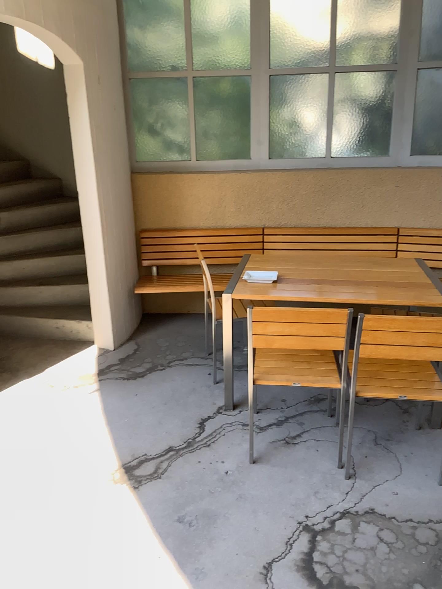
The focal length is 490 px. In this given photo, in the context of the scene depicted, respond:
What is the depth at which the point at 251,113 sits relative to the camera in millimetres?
4074

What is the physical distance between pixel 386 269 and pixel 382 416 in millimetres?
918

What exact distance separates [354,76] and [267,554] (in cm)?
350

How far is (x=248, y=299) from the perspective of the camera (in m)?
2.31

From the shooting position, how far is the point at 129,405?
2992 mm

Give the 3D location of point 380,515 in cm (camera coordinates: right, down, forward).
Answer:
(68, 97, 209)

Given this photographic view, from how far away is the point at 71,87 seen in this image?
3.14 metres

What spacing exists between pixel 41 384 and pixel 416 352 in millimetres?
2348

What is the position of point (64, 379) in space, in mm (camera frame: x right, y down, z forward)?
(-1042, 614, 3287)

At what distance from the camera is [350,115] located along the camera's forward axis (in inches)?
157

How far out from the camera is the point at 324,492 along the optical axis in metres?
2.23

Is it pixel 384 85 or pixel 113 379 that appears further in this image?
pixel 384 85

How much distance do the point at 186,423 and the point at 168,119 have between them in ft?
8.45

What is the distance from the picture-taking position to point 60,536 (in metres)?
2.03

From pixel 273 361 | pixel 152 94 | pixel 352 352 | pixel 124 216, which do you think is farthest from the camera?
pixel 152 94

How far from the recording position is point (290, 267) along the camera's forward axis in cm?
316

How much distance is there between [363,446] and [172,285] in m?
1.97

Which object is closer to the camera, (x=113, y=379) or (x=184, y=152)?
(x=113, y=379)

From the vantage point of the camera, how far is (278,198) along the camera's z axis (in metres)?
4.12

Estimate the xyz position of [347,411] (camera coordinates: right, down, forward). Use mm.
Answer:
(579, 562, 2225)

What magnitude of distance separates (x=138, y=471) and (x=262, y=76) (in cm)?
315

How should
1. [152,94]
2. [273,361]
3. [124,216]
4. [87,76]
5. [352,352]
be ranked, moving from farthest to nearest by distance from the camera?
[152,94] > [124,216] > [87,76] > [273,361] > [352,352]
